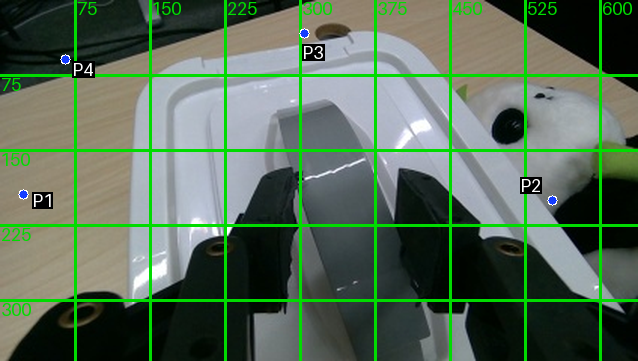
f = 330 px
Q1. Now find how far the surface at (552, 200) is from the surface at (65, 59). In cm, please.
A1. about 176.4 centimetres

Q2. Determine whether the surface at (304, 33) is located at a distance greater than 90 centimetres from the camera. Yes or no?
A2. no

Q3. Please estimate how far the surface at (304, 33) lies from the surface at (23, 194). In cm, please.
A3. about 35.3 centimetres

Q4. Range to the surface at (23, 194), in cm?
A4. about 29.0 centimetres

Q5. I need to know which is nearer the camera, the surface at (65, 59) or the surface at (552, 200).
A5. the surface at (552, 200)

